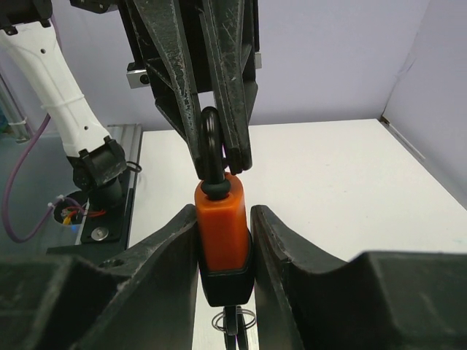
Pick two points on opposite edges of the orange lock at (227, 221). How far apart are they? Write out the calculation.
Physical span ≈ 1.9 cm
Endpoints: (198, 225), (246, 219)
Apparent span = √((246 − 198)² + (225 − 219)²) = 48 px
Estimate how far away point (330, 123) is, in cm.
84.3
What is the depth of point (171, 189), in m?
0.62
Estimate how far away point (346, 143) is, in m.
0.77
